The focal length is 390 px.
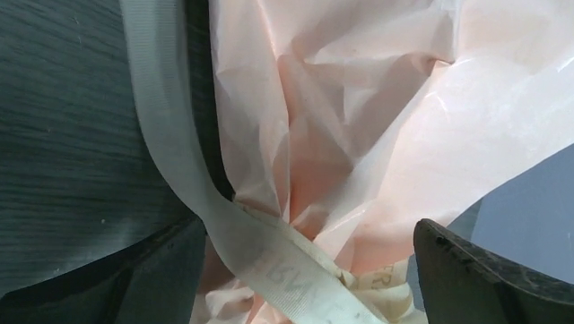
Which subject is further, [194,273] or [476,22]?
[476,22]

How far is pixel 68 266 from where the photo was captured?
14.0 cm

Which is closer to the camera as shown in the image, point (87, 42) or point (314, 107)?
point (87, 42)

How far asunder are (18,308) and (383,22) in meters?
0.14

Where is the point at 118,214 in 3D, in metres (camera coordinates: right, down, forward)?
(-0.063, 0.020, 0.150)

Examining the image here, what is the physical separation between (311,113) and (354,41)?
3.4 centimetres

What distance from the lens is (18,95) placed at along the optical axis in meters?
0.12

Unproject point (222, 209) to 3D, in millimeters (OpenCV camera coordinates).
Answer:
(-26, 20, 162)

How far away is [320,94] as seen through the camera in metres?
0.16

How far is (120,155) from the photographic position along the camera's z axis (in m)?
0.15

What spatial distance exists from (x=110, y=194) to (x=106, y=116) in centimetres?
2.9

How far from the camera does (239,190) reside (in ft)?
0.52

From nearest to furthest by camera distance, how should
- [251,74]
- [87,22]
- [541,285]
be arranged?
[541,285], [87,22], [251,74]

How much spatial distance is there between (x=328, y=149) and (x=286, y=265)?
5.0 cm

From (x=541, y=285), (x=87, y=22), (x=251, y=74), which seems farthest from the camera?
(x=251, y=74)

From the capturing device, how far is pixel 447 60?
0.16 metres

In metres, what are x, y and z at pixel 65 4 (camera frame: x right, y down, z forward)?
(-0.067, -0.048, 0.124)

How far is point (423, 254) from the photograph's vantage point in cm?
13.2

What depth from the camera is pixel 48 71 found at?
0.406 feet

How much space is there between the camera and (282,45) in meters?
0.16

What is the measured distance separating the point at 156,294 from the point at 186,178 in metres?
0.06

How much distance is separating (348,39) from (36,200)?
0.13 metres

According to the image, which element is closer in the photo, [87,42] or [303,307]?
[87,42]
